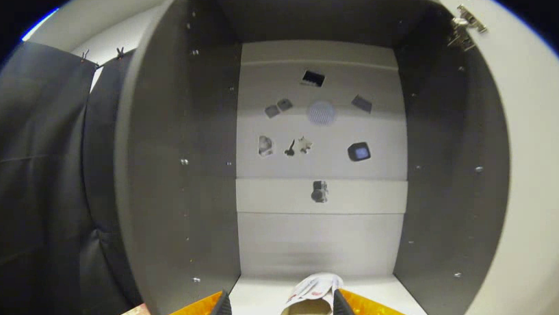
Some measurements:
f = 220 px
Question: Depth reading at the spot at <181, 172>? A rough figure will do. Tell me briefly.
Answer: Roughly 24 cm from the viewpoint.

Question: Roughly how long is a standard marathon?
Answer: About 42 kilometres

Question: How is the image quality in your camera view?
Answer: The view is fairly well lit but a bit soft, with wide-angle distortion and dark corners.

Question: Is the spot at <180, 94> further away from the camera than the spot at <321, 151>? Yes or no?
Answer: No

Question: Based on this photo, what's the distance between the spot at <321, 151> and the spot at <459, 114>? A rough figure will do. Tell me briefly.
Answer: My estimate is 27 cm.

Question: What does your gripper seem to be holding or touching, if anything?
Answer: A white item with some printing

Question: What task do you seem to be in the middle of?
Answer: Moving an item at an open box or drawer

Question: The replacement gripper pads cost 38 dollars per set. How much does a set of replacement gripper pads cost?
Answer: A set of replacement gripper pads costs 38 dollars.

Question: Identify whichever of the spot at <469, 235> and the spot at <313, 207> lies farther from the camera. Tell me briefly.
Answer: Probably the spot at <313, 207>.

